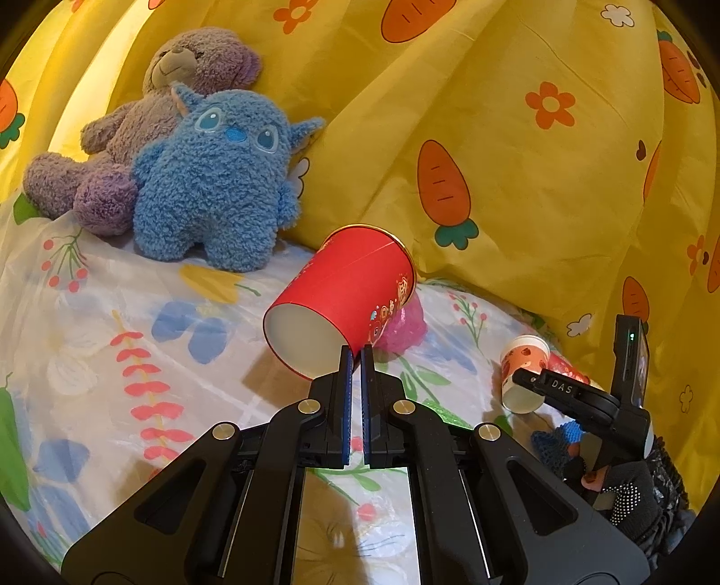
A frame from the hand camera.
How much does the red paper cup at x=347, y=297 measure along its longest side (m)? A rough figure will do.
~0.10 m
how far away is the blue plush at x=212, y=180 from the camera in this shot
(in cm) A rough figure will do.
~22 cm
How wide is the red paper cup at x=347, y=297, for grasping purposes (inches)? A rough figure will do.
~2 in
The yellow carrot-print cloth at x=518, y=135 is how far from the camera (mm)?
~300 mm
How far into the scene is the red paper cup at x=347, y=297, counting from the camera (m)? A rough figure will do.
~0.13 m
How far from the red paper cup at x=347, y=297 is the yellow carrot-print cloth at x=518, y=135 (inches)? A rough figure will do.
~15 in
